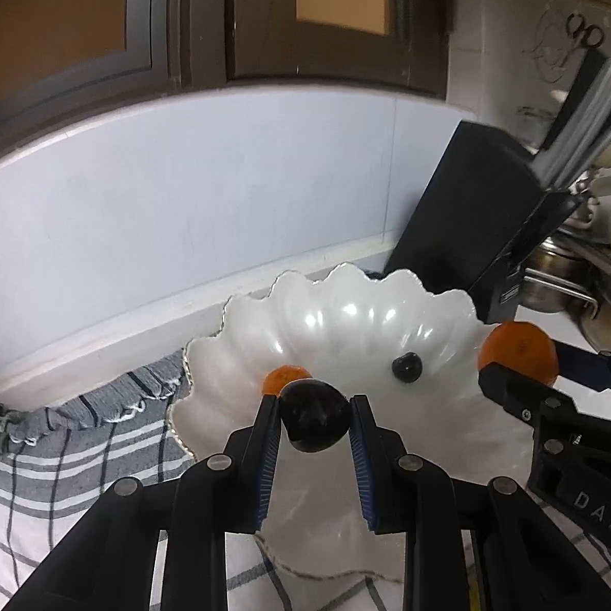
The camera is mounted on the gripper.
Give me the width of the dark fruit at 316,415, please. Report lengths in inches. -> 1.0
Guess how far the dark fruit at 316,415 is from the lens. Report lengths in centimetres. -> 11.0
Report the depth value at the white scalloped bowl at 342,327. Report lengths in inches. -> 12.5
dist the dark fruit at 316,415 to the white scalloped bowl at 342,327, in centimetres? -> 21.0
